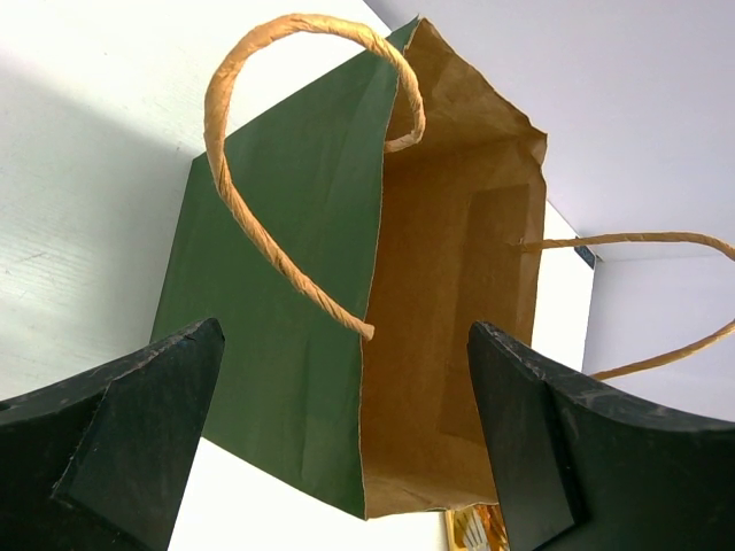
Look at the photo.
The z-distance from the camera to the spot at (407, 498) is 19 centimeters.
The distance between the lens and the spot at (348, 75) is 22 centimeters.
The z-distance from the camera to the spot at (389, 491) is 20 centimeters.
